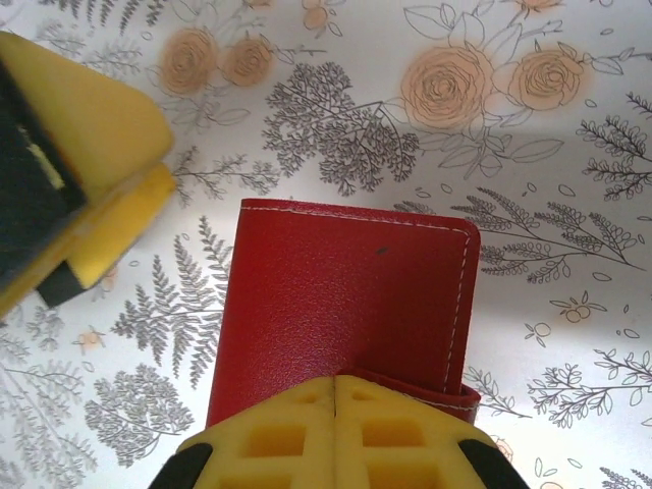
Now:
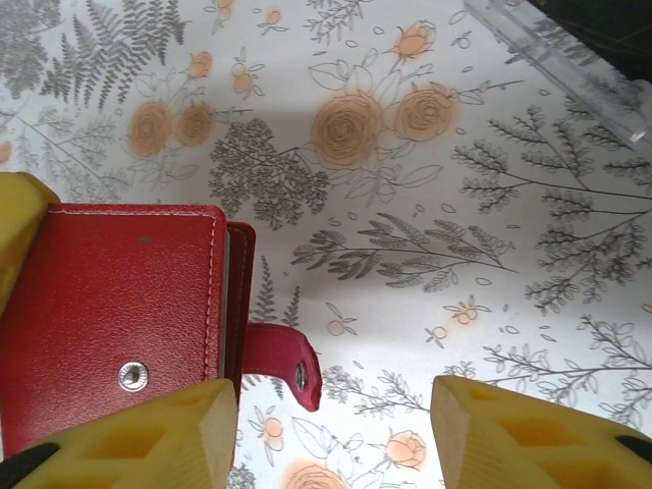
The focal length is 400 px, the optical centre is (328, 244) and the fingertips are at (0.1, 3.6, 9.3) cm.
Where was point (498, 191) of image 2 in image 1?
[631, 176]
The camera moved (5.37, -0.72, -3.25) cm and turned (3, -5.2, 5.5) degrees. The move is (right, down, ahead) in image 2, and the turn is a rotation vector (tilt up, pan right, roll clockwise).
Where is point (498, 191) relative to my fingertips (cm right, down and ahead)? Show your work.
Match in image 1: (631, 176)
Lens distortion: small
Corrected for the turn = (631, 176) rotated by (-3, 5.2, -5.5) degrees = (681, 161)
Parallax in x = 681 - 498 = 183 px
Pixels from centre = 681 - 328 = 353 px
Depth = (focal length * move right - pixels from centre * move ahead) / parallax = (400 * 5.37 - 353 * (-3.25)) / 183 = (2148 - (-1147.25)) / 183 = 3295.25 / 183 = 18.0 cm
Right of the camera = (x - centre x) * depth / focal length = (498 - 328) * 18.0 / 400 = 7.7 cm
Down from the camera = (y - centre y) * depth / focal length = (191 - 244) * 18.0 / 400 = -2.4 cm
Offset = (right, down, depth) - fingertips = (7.7, -2.4, 18.0) - (0.1, 3.6, 9.3) = (7.6, -6.0, 8.7) cm
Would the fingertips close on that exact spot? no
